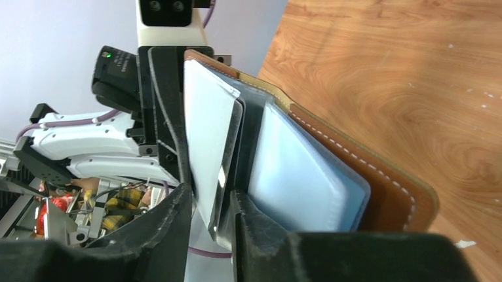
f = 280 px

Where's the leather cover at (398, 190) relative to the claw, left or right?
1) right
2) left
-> 1)
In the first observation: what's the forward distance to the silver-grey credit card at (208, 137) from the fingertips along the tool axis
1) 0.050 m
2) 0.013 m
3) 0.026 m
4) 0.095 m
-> 3)
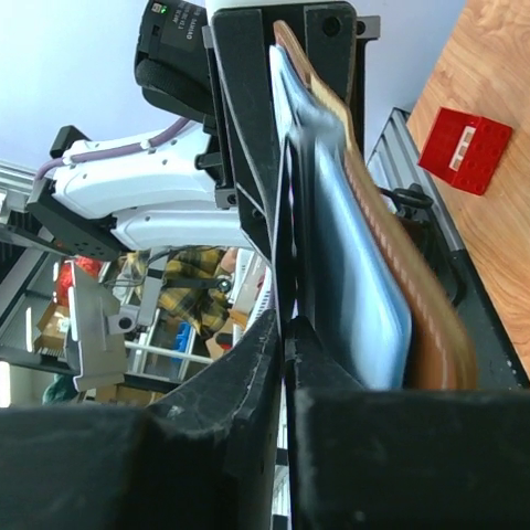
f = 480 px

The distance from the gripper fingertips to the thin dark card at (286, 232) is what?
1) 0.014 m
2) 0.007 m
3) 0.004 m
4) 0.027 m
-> 4)
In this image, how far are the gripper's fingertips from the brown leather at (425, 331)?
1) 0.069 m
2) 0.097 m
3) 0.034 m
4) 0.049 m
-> 1)
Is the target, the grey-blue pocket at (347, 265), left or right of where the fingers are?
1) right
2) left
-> 1)
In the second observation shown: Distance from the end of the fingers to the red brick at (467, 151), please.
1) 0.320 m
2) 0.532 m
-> 1)
